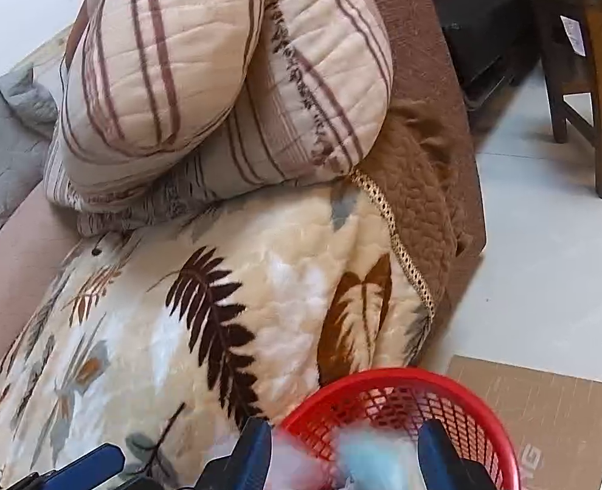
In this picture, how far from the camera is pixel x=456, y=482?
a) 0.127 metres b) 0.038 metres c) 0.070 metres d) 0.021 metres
c
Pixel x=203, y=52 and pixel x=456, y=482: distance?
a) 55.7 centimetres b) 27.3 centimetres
b
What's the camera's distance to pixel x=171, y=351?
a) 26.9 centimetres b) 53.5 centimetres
a
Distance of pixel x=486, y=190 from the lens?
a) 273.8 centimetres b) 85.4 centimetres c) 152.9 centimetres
b
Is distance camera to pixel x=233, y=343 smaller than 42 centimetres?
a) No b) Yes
b
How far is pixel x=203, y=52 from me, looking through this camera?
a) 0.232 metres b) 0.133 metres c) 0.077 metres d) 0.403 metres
a
